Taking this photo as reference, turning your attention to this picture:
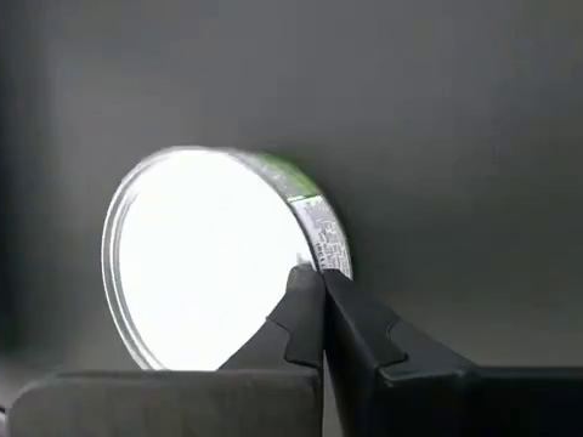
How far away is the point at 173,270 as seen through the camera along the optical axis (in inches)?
5.52

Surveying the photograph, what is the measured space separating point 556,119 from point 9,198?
0.252 metres

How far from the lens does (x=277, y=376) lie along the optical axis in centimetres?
3.5

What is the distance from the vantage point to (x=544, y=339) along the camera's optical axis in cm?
11.2

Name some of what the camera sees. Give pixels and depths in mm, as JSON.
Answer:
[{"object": "green-banded tuna tin", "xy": [216, 254], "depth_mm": 131}]

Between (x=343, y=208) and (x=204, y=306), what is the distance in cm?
5.9

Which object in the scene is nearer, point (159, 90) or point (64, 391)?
point (64, 391)

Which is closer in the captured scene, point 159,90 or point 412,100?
point 412,100

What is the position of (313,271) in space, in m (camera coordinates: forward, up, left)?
(0.103, -0.014, -0.006)

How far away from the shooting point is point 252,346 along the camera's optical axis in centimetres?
6.3

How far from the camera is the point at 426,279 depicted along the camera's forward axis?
0.405 ft

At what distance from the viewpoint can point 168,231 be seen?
13.9cm

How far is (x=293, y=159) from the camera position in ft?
0.451

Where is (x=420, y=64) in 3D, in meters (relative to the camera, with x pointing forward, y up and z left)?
(0.116, 0.045, -0.038)

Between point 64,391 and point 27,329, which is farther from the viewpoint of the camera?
point 27,329

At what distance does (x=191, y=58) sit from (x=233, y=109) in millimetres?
28

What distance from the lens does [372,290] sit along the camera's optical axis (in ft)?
0.432

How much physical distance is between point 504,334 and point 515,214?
36 millimetres
